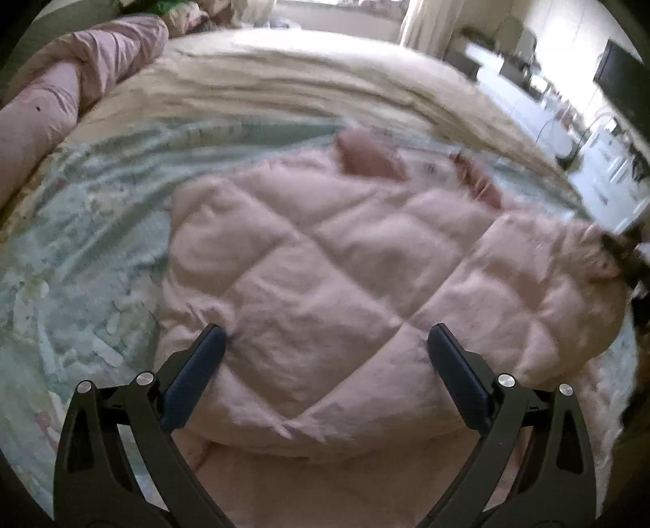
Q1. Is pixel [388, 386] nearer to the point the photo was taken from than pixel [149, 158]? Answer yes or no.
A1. Yes

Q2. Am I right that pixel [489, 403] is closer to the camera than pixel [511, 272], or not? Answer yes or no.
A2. Yes

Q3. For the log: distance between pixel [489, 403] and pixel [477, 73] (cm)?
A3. 250.4

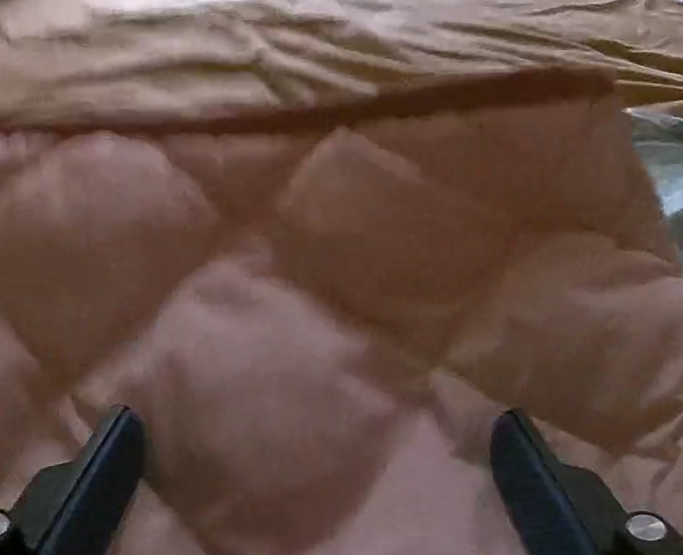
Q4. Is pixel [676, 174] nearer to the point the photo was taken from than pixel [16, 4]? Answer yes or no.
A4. Yes

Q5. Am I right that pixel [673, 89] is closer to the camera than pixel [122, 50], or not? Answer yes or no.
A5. Yes

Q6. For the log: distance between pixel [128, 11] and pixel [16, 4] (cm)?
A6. 78.1

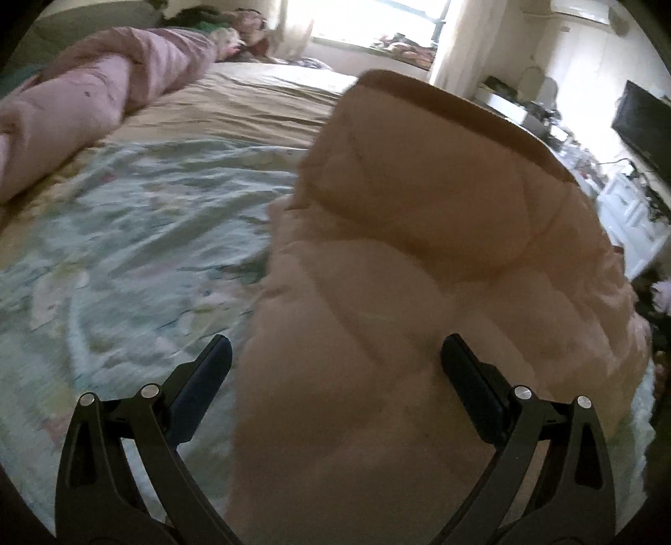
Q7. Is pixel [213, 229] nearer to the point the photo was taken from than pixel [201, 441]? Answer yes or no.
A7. No

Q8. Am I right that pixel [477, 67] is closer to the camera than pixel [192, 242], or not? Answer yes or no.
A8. No

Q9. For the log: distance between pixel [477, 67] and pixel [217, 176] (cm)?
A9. 287.2

